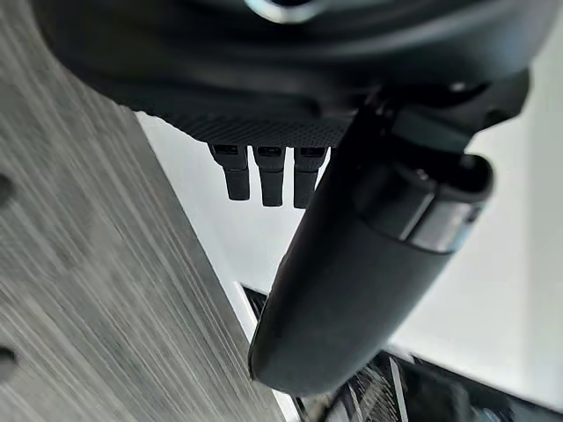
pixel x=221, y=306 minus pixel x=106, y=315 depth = 23 cm
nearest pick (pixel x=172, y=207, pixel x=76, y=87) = pixel x=76, y=87
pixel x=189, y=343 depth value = 75 cm
